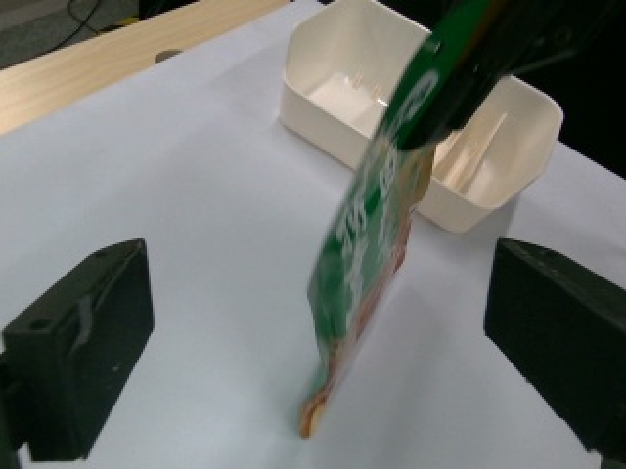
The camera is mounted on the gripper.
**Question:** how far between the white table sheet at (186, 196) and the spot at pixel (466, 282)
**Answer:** 0.24 m

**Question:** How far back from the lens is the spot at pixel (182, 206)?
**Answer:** 0.33 m

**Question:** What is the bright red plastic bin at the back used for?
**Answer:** The bin is white, not red.

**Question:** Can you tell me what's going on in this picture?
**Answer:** A shiny green packet with white lettering hangs from something black above a white tabletop, with black gripper fingers on either side and a white plastic bin behind it.

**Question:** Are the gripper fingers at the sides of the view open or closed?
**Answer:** They are open, with a wide gap between them.

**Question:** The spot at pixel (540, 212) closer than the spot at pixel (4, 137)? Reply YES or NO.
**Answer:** NO

